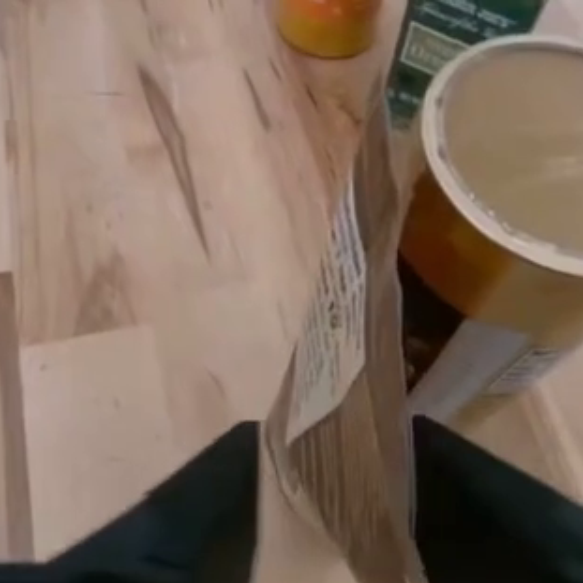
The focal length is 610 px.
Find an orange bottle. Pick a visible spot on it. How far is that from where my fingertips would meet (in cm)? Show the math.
Where the fingertips would meet: pixel (337, 450), depth ≈ 11.0 cm
Orange bottle: pixel (323, 36), depth ≈ 25.8 cm
Forward = object depth − fingertip depth = 25.8 − 11.0 = 14.8 cm
Right of the fingertips ≈ 0.8 cm
Down from the fingertips ≈ -15.0 cm
Distance = √(forward² + right² + down²) = √(14.8² + 0.8² + (-15.0)²) = 21.1 cm
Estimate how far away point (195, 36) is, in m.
0.271
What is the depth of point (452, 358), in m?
0.139
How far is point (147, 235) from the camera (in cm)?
22.7
